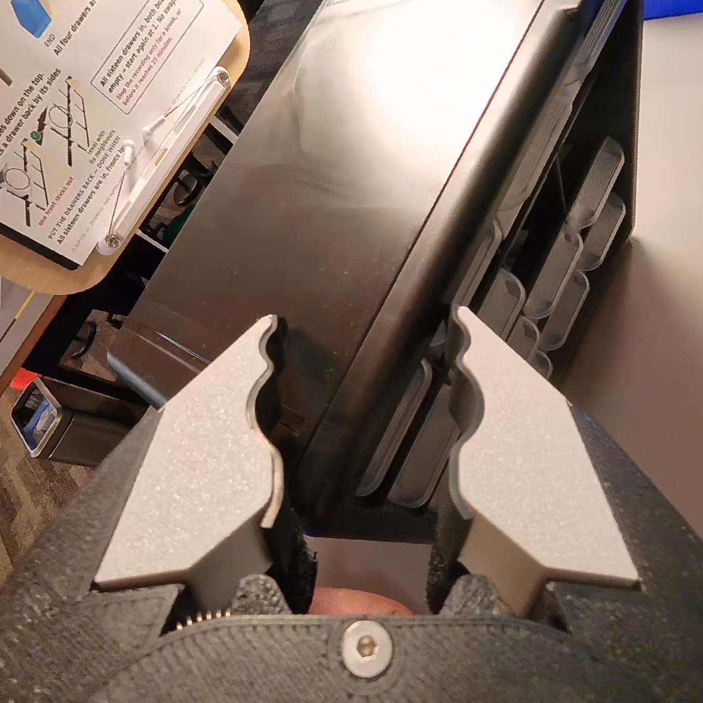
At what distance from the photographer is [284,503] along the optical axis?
2.95 inches

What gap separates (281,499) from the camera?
73 millimetres

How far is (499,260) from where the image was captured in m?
0.19

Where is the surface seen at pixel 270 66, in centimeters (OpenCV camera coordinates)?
(-49.7, -179.3, 277.1)

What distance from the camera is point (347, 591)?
31.3cm

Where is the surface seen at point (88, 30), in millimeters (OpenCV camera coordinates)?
(-217, -266, 371)

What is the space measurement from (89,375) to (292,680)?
2107mm

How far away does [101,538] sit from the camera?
0.07 metres

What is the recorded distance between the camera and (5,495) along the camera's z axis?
2419 millimetres

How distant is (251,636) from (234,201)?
0.659 feet

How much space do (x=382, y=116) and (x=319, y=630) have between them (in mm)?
184

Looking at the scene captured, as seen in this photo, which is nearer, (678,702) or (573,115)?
(678,702)

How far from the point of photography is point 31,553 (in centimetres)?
6.6

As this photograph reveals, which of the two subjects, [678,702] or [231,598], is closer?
[678,702]

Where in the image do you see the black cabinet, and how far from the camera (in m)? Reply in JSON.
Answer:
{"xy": [353, 163], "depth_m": 0.178}

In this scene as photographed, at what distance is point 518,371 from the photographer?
10.2 centimetres

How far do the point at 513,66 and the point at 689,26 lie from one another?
1.197ft

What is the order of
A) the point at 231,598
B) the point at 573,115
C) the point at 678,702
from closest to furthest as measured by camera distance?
the point at 678,702 → the point at 231,598 → the point at 573,115
